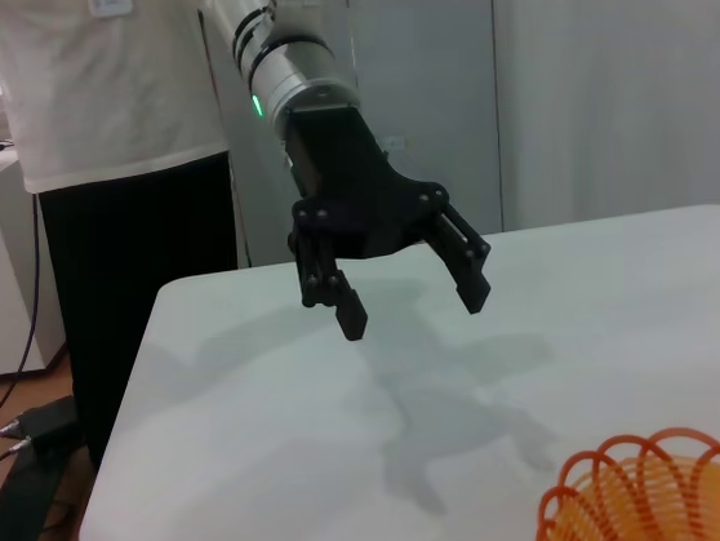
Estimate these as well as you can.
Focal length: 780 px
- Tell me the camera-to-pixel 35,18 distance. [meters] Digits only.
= 0.962
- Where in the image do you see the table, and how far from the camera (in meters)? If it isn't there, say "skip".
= 284,444, 0.500 metres
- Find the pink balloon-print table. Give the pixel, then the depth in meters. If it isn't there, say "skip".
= skip
